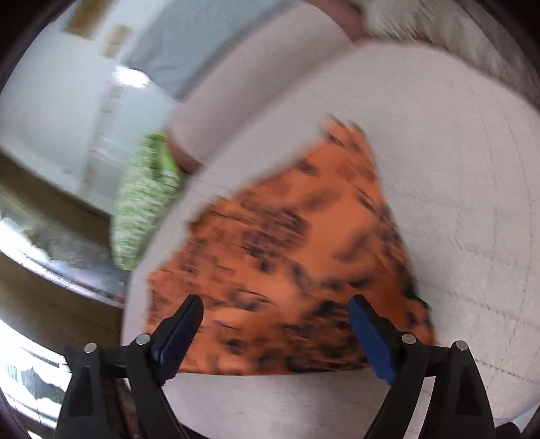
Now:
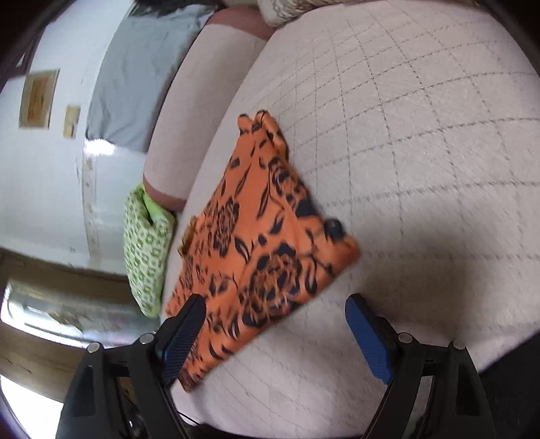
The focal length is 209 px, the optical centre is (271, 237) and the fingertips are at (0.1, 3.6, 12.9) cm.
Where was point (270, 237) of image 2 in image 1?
[351, 290]
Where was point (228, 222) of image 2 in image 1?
[283, 236]
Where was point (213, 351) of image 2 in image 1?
[215, 365]
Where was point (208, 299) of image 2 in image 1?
[225, 307]
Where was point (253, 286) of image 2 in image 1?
[309, 330]
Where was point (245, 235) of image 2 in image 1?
[310, 266]
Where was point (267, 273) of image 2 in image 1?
[336, 326]
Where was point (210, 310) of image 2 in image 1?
[223, 319]
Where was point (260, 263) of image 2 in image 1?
[324, 309]
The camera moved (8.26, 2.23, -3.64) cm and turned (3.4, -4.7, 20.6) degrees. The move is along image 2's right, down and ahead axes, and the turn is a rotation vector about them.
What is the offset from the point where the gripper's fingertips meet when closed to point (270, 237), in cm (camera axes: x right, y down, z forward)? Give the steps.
Same point in image 1: (351, 290)
Lens distortion: small
Corrected for the turn = (351, 290) rotated by (-3.4, 4.7, -20.6) degrees = (389, 269)
Parallax in x = 389 - 270 = 119 px
Pixels from centre = 389 - 271 = 118 px
Depth = (focal length · move right - pixels from centre · move ahead) / parallax = (209 · 8.26 - 118 · (-3.64)) / 119 = (1726.34 - (-429.52)) / 119 = 2155.86 / 119 = 18.1 cm
Right of the camera = (x - centre x) · depth / focal length = (270 - 271) · 18.1 / 209 = -0.1 cm
Down from the camera = (y - centre y) · depth / focal length = (237 - 237) · 18.1 / 209 = 0.0 cm
Offset = (right, down, depth) - fingertips = (-0.1, 0.0, 18.1) - (0.1, 3.6, 12.9) = (-0.2, -3.6, 5.2) cm
Between the fingers? no
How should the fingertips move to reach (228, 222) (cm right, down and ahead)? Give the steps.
Same point in image 1: (283, 236)
Lens distortion: small
Corrected for the turn = (283, 236) rotated by (-3.4, 4.7, -20.6) degrees = (301, 241)
Parallax in x = 301 - 228 = 73 px
Pixels from centre = 301 - 271 = 30 px
Depth = (focal length · move right - pixels from centre · move ahead) / parallax = (209 · 8.26 - 30 · (-3.64)) / 73 = (1726.34 - (-109.2)) / 73 = 1835.54 / 73 = 25.1 cm
Right of the camera = (x - centre x) · depth / focal length = (228 - 271) · 25.1 / 209 = -5.2 cm
Down from the camera = (y - centre y) · depth / focal length = (222 - 237) · 25.1 / 209 = -1.8 cm
Offset = (right, down, depth) - fingertips = (-5.2, -1.8, 25.1) - (0.1, 3.6, 12.9) = (-5.3, -5.4, 12.2) cm
Between the fingers? no
